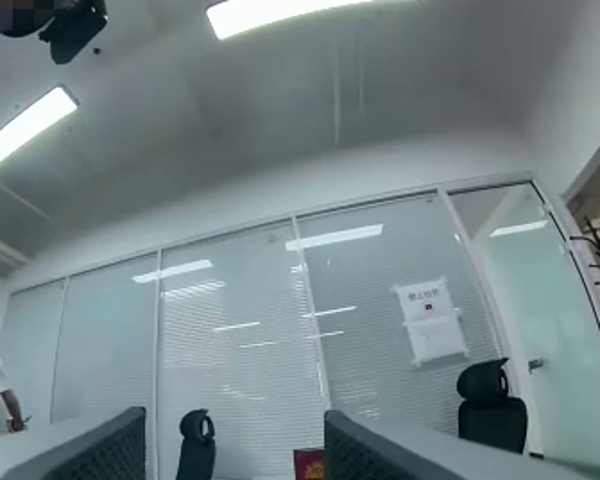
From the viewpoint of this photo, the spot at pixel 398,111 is 249 cm away.
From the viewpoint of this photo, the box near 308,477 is 79 cm away.
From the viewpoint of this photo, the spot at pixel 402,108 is 251 cm away.
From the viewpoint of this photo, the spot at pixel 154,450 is 122 cm away.
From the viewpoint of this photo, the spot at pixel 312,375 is 145 cm away.
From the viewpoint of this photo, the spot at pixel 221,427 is 131 cm away.
